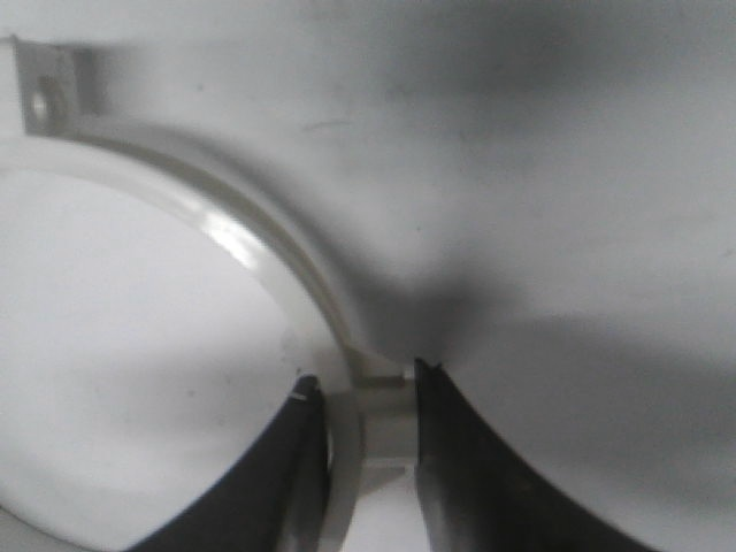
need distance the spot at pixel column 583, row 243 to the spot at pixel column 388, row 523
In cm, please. 8.9 centimetres
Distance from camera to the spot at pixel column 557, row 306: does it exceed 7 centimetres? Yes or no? yes
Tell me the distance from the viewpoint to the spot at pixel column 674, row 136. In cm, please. 12.5 centimetres
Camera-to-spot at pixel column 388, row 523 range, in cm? 15.2 centimetres
